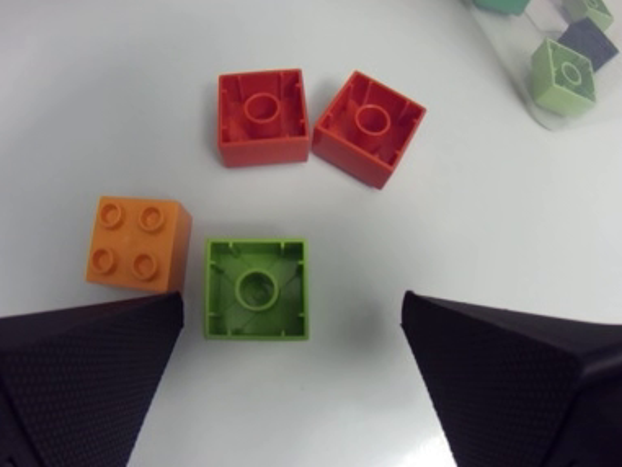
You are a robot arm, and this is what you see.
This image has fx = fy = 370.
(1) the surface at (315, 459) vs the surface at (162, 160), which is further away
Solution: surface at (162, 160)
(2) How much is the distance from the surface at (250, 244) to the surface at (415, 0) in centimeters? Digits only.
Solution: 16.8
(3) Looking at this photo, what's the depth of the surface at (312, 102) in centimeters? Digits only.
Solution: 15.3
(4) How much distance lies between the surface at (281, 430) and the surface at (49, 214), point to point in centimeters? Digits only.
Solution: 13.0
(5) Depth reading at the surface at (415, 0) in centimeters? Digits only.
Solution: 17.6
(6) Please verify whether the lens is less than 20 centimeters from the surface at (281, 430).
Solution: Yes
